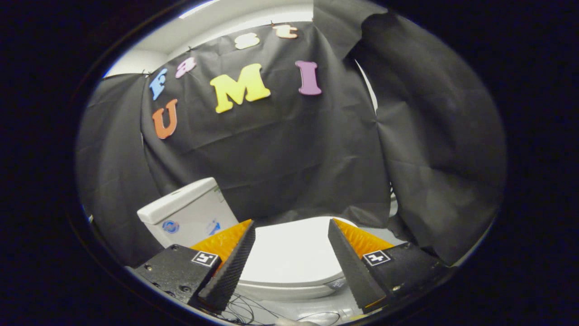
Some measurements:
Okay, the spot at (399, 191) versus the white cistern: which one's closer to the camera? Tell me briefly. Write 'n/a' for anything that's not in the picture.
The white cistern is closer to the camera.
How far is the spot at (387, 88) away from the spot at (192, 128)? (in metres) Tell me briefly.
Straight line: 1.301 m.
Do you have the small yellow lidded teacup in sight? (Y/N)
N
